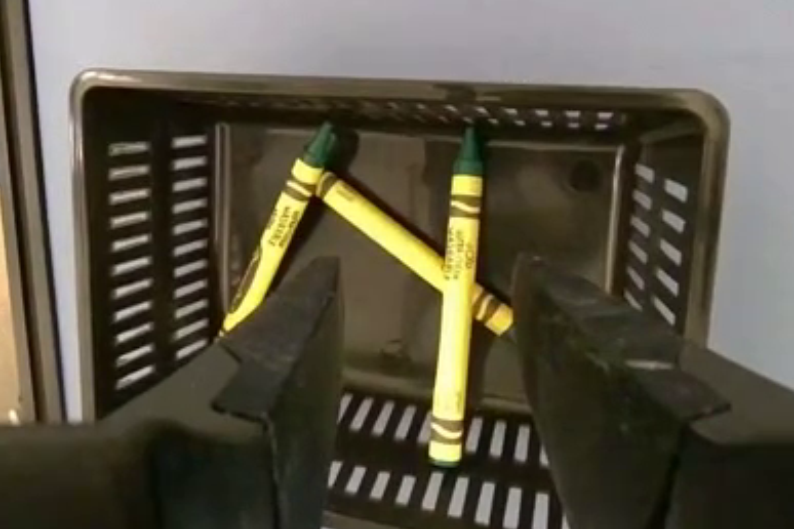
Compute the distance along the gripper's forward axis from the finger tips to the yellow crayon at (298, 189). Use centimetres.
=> Around 9.2 centimetres to go.
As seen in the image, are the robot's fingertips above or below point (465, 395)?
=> In the image, the robot's fingertips are above point (465, 395).
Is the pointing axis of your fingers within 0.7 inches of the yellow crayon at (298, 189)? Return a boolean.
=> False
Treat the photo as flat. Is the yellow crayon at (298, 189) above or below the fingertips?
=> In the photo, the yellow crayon at (298, 189) is above the fingertips.
